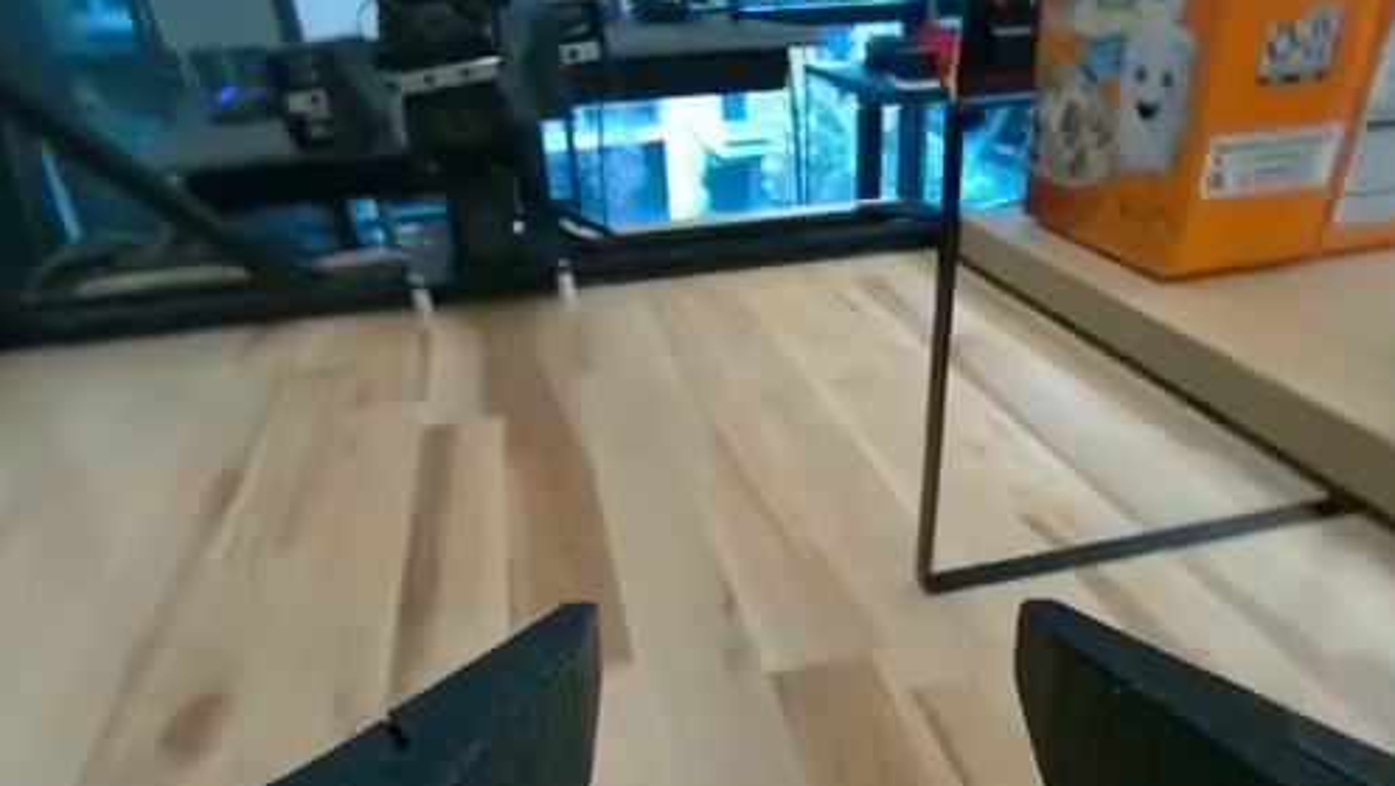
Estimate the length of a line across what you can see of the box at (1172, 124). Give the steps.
True size ≈ 7.6 cm
Endpoints: (1037, 124), (1348, 124)
Size in the image = 1348 - 1037 = 311 px
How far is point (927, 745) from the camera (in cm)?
29.3
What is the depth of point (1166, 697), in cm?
7.7
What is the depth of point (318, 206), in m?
1.01
